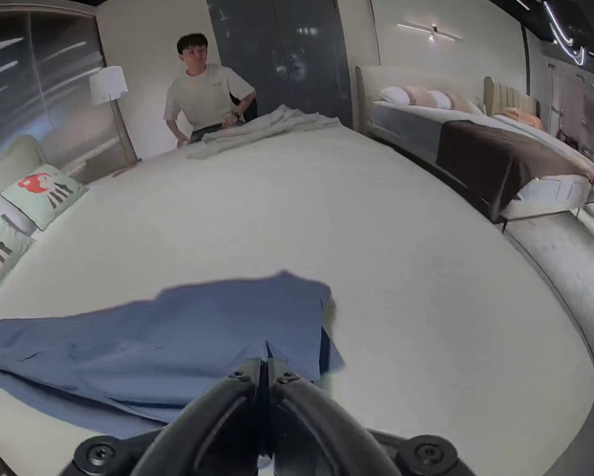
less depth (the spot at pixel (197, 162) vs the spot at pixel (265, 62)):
the spot at pixel (197, 162)
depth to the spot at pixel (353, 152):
60.9 cm
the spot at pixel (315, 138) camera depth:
78.5 cm
